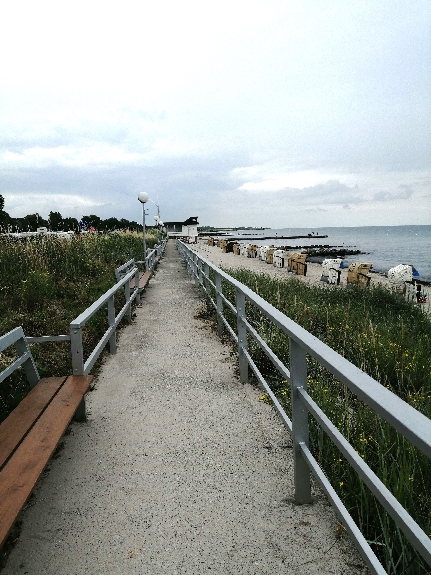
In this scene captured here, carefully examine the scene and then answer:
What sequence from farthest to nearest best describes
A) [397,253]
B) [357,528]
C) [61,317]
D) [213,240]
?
[213,240] > [397,253] > [61,317] > [357,528]

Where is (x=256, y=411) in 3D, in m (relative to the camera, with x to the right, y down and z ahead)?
(0.35, 1.06, 3.52)

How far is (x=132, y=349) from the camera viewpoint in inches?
216

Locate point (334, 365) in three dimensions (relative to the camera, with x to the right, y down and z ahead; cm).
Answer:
(45, 30, 157)

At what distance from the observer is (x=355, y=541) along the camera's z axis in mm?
1612

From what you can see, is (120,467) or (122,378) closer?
(120,467)

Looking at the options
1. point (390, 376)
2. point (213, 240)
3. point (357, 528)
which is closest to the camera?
point (357, 528)

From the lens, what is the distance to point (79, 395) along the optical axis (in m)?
3.02

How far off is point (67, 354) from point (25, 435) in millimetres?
2262

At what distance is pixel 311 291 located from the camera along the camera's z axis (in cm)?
923

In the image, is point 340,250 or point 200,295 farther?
point 340,250

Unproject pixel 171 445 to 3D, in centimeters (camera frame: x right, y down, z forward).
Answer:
(-32, 114, 298)

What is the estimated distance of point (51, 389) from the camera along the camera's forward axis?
10.4 ft

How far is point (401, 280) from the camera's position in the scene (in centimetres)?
1205

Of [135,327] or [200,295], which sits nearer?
[135,327]

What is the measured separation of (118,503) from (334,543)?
119cm

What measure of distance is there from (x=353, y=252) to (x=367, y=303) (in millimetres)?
46332

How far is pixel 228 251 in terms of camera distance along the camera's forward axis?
4447cm

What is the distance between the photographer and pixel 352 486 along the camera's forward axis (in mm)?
2232

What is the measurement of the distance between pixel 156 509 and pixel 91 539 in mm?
362

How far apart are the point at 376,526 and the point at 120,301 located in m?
6.70

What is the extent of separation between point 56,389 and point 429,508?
8.37 feet

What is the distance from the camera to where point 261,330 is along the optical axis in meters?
4.85
